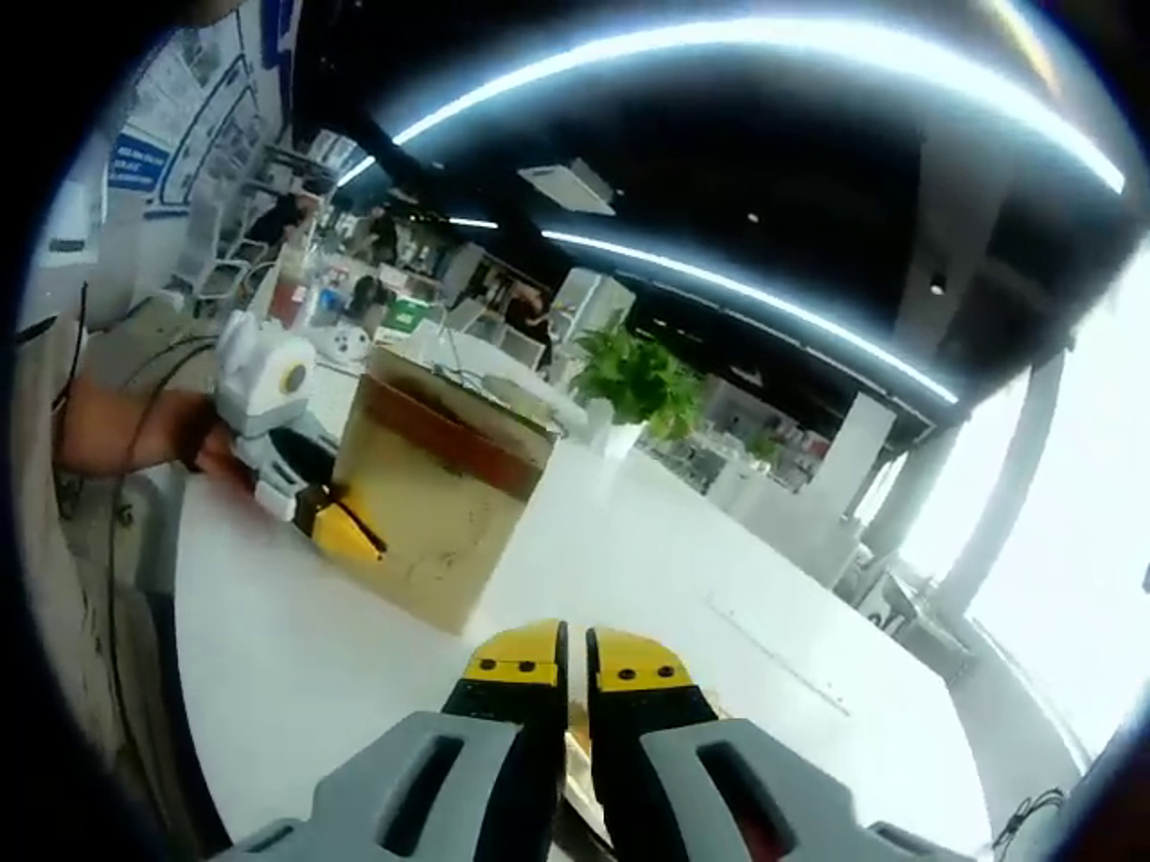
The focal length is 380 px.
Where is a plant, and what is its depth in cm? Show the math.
Location: (633, 372)
Opposite edges: (577, 340), (694, 424)
Apparent size = sqrt((694 - 577)^2 + (424 - 340)^2) = 144 px
Real size: about 35.2 cm
Distance from the camera = focal length * real size / apparent size = 380 * 35.2 / 144 = 92.9 cm
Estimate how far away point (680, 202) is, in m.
3.09
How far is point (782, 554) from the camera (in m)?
1.02
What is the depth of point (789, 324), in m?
4.25
